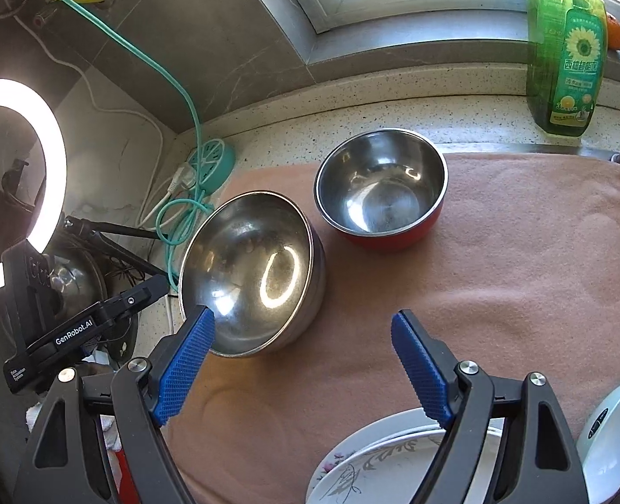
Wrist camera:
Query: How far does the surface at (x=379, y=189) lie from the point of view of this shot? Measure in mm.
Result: That's 243 millimeters.
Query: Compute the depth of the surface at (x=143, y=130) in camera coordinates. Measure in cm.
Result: Looks like 44.2 centimeters.
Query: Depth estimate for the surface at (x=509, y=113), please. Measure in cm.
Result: Close to 24.7 centimeters.
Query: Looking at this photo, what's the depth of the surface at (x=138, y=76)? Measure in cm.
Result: The depth is 34.4 centimeters.
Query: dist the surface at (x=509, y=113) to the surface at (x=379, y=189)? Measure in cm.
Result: ~23.2 centimeters
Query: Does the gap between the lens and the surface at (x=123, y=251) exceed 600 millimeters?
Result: Nope.
